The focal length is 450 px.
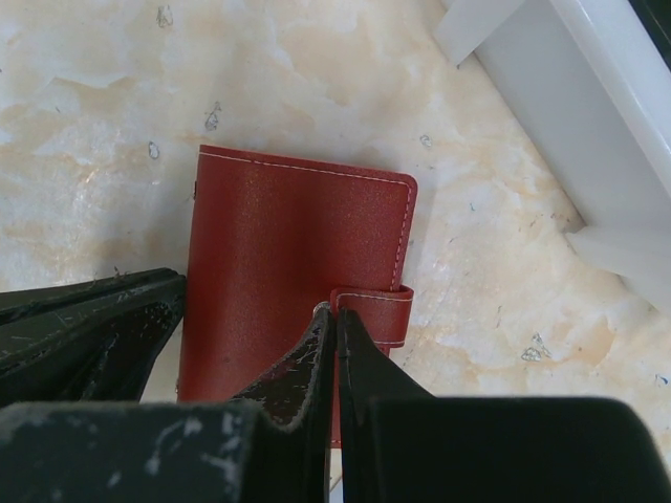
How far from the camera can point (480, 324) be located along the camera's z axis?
18.0 centimetres

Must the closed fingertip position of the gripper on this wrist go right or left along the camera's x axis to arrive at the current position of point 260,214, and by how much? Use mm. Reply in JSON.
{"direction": "left", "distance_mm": 26}

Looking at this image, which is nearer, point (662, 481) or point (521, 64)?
point (662, 481)

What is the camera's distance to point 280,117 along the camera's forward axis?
0.168 metres

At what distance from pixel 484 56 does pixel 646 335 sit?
131 millimetres

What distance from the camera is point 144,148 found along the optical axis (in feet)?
0.556

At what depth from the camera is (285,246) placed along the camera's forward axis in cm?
15.6

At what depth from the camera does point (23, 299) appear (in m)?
0.125

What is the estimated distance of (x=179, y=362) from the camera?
17.6 centimetres

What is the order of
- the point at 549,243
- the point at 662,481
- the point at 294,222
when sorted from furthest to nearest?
the point at 549,243 > the point at 294,222 > the point at 662,481

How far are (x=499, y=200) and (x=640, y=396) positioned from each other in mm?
105

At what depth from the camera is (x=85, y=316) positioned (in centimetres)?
12.5

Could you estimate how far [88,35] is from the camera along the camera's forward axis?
0.164 m

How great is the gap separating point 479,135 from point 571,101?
5.0 cm

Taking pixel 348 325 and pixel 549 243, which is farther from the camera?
pixel 549 243

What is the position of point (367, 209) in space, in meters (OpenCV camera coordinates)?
(0.011, -0.014, 0.153)

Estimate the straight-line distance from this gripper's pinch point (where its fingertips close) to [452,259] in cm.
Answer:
5.5

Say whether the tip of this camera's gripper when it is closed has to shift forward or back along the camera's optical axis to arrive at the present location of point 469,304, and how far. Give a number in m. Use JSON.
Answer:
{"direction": "forward", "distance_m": 0.030}

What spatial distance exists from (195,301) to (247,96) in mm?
77

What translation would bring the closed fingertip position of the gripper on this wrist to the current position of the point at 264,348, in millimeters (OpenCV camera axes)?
(-27, 13, 14)

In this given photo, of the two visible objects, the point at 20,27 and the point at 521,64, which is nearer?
the point at 521,64

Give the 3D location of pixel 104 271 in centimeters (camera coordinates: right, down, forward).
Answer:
(-8.9, 0.8, 17.6)

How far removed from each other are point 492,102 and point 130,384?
0.162 m

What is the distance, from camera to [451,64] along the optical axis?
0.166 meters

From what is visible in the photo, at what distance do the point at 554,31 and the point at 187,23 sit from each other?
0.123m

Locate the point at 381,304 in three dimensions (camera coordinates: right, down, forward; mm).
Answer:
(16, 19, 158)

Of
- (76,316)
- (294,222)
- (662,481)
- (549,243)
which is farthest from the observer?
(549,243)
